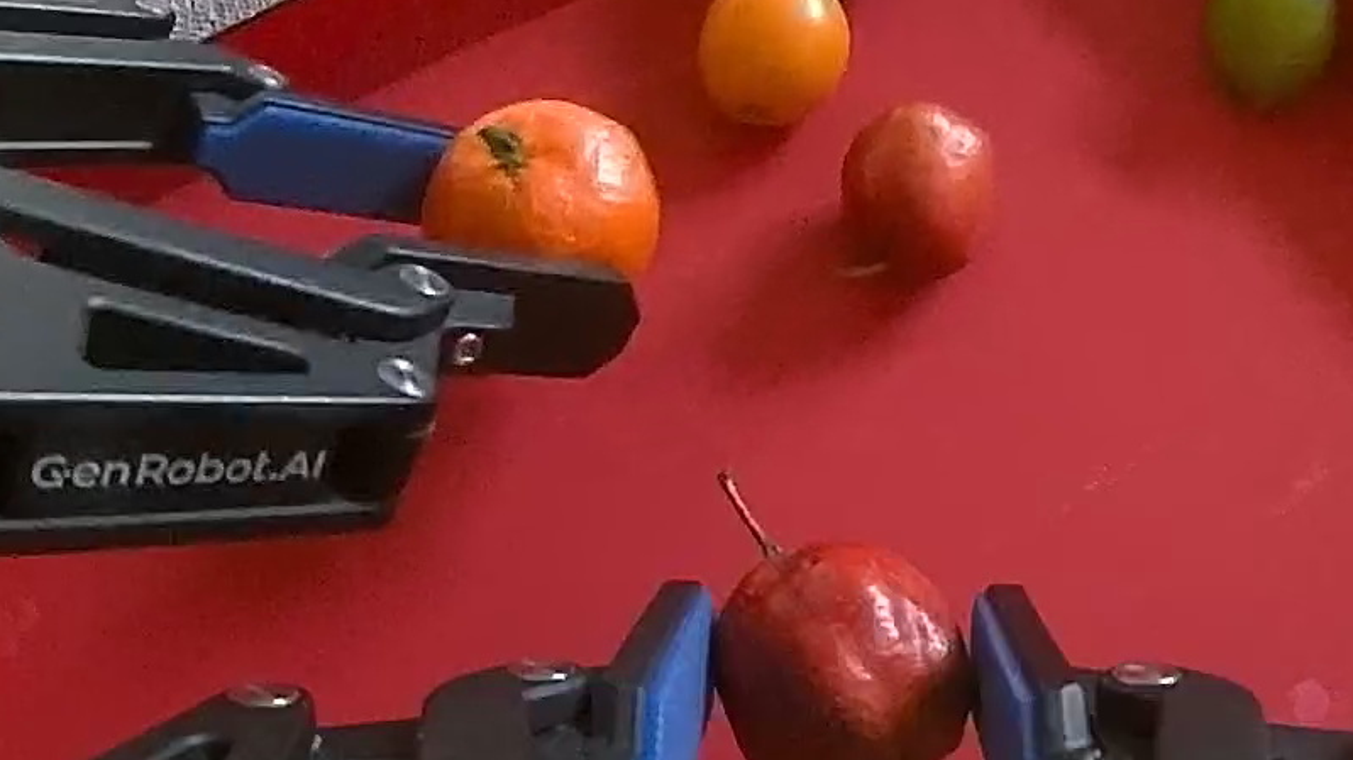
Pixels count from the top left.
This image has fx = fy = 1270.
For a viewer looking at a mirror reflection of this photo, which item sits on the right-hand side, the small red fruit near column 916, row 187 or the smooth orange near column 551, row 178? Answer: the smooth orange
If someone accidentally deleted half the image and the part of the tray near column 1313, row 400 vanished, which half went, left or right? Answer: right
If a robot correctly reported which side of the small red fruit near column 916, row 187 the smooth orange near column 551, row 178 is on, what did it report, left or right? Answer: left
